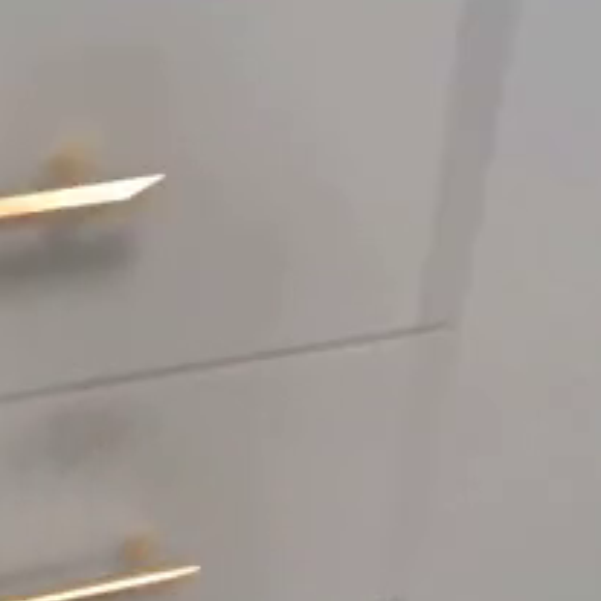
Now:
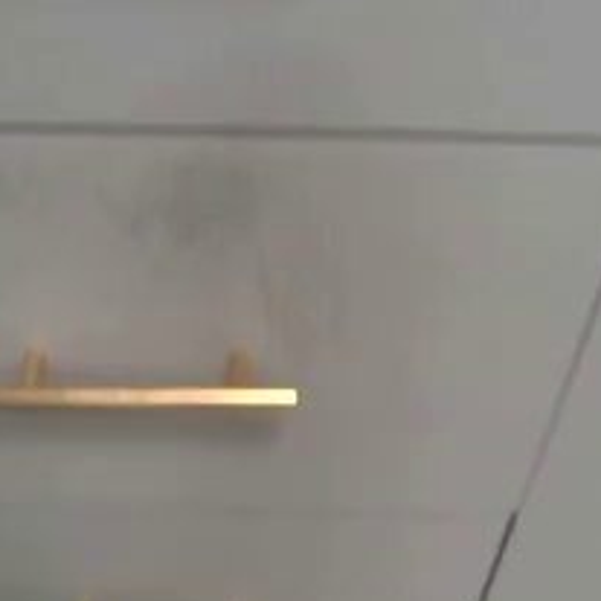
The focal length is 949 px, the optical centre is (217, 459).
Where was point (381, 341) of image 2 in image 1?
[239, 496]
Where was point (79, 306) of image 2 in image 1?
out of view
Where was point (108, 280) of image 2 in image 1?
[4, 501]
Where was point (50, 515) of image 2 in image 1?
out of view
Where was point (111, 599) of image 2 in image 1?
out of view
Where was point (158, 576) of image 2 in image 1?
out of view
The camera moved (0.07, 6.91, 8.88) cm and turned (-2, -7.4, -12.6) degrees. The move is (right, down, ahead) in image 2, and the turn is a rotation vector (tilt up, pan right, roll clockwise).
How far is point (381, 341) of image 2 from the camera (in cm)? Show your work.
Match in image 1: (239, 496)
Lens distortion: small
Without the rotation = (239, 496) rotated by (2, 7.4, 12.6) degrees = (357, 481)
Disparity in y = 481 − 341 = 140 px
Pixels from centre = 481 − 459 = 22 px
Depth = (focal length × move down − pixels from centre × move ahead) / disparity = (949 × 6.91 − 22 × 8.88) / 140 = (6557.59 − 195.36) / 140 = 6362.23 / 140 = 45.4 cm
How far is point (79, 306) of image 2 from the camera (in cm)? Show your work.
Match in image 1: out of view, so can't triangulate
Depth ≈ 44.9 cm
